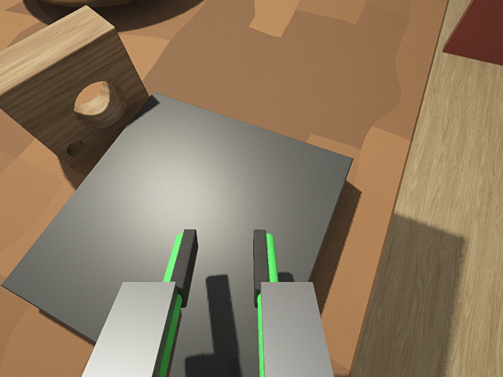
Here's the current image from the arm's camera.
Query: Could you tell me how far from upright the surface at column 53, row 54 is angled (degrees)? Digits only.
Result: 90
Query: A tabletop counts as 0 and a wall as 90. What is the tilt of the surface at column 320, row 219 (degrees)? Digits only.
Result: 0
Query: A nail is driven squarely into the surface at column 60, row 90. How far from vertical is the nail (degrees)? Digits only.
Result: 90
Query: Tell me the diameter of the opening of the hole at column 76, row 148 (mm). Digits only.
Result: 13
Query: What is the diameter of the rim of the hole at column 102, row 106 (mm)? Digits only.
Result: 37
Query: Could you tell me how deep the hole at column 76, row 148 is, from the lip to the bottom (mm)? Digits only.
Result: 9
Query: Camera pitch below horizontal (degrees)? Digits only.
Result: 63
